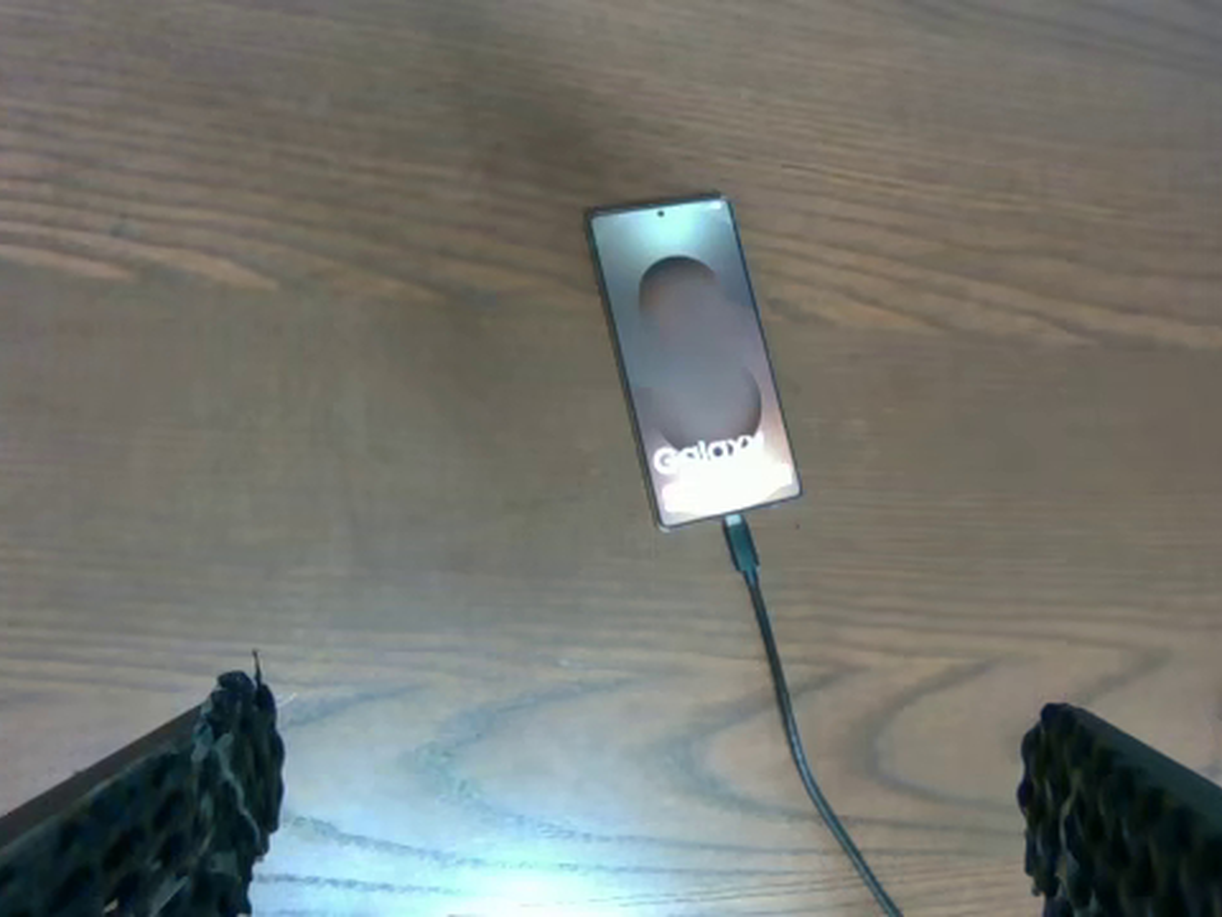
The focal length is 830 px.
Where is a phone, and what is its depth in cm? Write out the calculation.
Pixel: (668, 253)
Opposite edges: (657, 203), (729, 513)
Apparent span = √((729 − 657)² + (513 − 203)²) = 318 px
True span ≈ 16.3 cm
Depth = focal length × true span / apparent span = 830 × 16.3 / 318 = 42.5 cm
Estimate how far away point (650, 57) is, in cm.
44.7
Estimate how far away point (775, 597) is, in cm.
41.8
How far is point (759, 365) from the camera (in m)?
0.426
